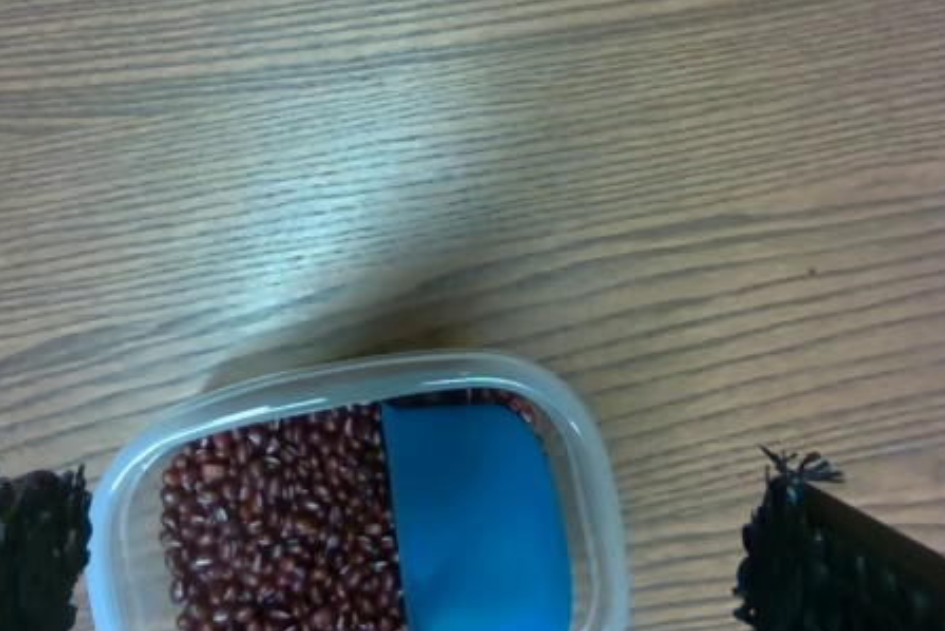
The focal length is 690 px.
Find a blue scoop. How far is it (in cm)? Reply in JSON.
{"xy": [481, 537], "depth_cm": 19.1}
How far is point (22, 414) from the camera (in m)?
0.268
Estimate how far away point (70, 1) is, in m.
0.265
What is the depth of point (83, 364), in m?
0.269
